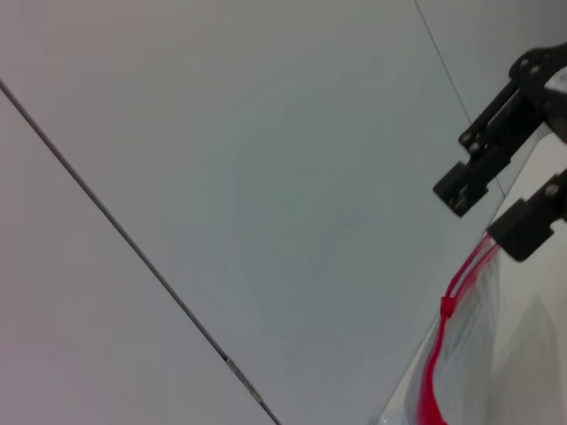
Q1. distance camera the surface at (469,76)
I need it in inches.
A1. 23.6 inches

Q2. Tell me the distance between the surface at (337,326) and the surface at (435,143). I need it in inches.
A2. 8.9 inches

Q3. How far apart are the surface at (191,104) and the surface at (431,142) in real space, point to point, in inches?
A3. 11.1 inches

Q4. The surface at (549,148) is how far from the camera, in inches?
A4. 26.3 inches

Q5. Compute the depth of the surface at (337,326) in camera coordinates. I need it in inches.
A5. 18.3 inches

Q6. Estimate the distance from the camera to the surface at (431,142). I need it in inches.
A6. 22.0 inches

